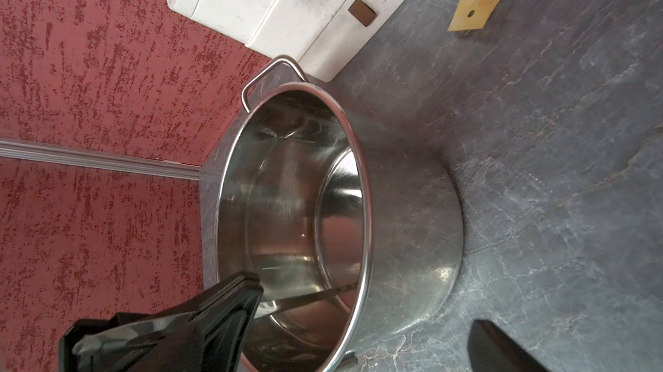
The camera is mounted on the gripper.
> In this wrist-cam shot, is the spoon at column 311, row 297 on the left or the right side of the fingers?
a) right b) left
b
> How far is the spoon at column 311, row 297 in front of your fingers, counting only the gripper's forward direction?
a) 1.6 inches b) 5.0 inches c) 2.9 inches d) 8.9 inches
d
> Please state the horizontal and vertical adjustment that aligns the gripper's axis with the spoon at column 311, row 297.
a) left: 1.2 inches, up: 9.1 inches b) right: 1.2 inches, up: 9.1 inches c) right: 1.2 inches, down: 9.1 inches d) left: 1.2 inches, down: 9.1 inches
d
